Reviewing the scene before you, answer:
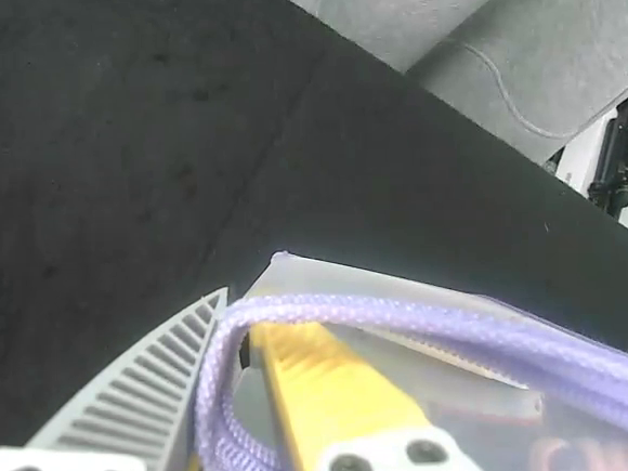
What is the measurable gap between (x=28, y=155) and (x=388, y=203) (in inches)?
7.83

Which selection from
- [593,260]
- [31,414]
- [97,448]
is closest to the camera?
[97,448]

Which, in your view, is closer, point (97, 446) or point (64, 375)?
point (97, 446)

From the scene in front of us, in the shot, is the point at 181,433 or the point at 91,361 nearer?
the point at 181,433

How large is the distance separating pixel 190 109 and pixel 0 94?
0.096m

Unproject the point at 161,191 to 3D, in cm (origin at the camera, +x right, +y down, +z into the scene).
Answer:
(-8.2, -2.4, 26.2)

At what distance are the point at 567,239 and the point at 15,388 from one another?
326mm

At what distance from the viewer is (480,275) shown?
30.5 cm

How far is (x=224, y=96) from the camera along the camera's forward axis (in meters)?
0.280

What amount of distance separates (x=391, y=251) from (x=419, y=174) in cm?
5.2

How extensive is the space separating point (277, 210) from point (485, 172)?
0.137 meters

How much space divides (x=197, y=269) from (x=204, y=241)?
0.049 feet

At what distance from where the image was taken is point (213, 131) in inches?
10.82

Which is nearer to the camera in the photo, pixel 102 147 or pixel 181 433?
pixel 181 433

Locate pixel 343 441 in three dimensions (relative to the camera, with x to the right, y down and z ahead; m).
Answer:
(0.005, 0.032, 0.077)

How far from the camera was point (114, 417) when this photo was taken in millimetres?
86

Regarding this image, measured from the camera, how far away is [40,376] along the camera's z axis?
0.234 meters

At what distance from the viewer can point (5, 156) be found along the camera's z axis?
0.800 ft

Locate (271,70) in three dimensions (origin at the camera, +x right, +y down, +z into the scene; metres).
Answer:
(-0.026, -0.098, 0.291)

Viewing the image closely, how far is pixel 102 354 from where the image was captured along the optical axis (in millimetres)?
242

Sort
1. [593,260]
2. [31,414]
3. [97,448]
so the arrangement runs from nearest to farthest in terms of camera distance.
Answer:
1. [97,448]
2. [31,414]
3. [593,260]

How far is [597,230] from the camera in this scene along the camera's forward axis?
13.07 inches

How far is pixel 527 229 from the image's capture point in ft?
1.047
